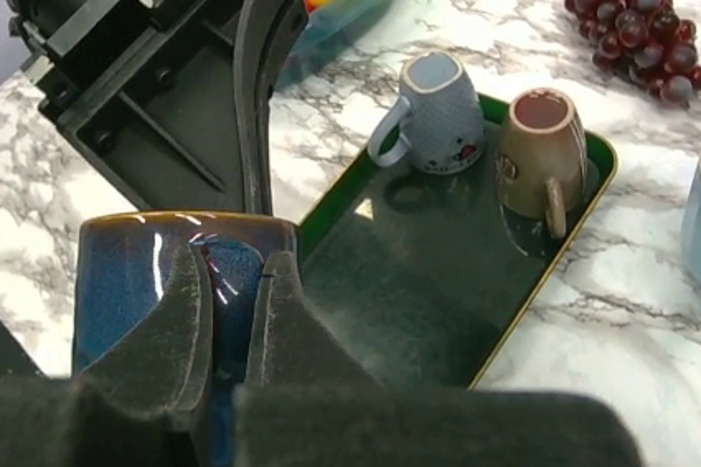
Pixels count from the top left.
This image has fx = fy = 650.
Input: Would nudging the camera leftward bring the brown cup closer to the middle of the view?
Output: no
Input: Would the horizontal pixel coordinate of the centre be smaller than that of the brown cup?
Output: yes
